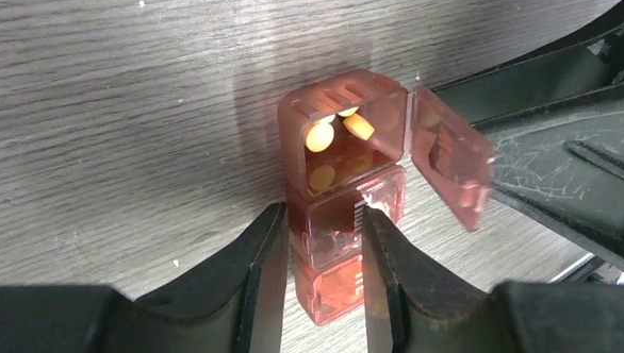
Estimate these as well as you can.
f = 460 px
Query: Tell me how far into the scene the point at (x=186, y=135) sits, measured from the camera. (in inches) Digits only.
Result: 5
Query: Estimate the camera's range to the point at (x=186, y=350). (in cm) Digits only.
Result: 5
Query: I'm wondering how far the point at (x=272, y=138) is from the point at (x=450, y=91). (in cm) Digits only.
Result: 7
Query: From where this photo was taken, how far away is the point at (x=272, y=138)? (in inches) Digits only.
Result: 6
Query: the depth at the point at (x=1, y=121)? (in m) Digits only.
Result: 0.10
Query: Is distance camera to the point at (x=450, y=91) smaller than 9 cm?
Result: no
